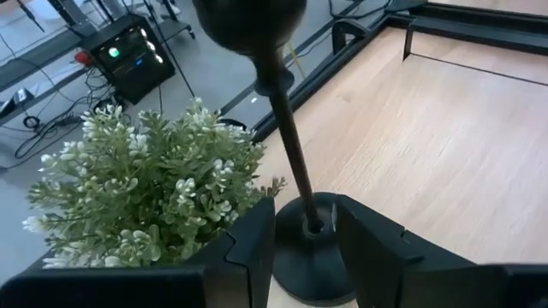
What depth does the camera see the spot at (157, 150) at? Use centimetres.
Approx. 18.2 centimetres.
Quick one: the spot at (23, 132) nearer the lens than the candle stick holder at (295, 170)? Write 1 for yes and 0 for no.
0
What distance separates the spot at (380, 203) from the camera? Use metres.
Approx. 0.185 metres.
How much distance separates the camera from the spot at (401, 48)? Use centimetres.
Approx. 50.6 centimetres.
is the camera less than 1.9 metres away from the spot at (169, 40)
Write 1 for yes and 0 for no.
0
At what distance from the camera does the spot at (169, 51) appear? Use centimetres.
Approx. 253.3 centimetres.
